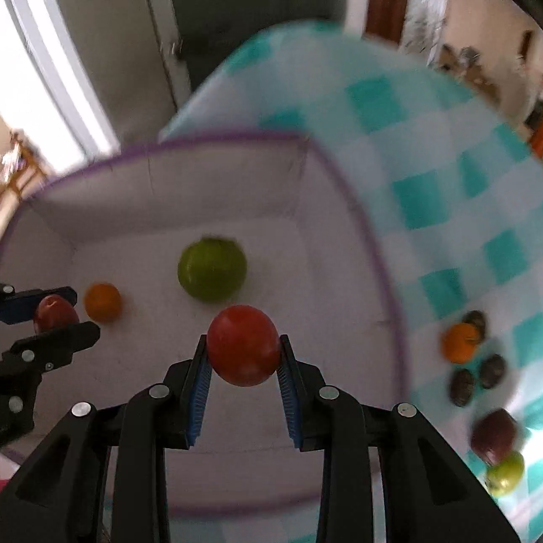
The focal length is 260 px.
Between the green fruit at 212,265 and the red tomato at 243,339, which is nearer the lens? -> The red tomato
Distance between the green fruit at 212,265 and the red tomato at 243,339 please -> 12.6 cm
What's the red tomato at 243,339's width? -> 2.9 cm
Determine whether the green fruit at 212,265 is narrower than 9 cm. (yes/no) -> Yes
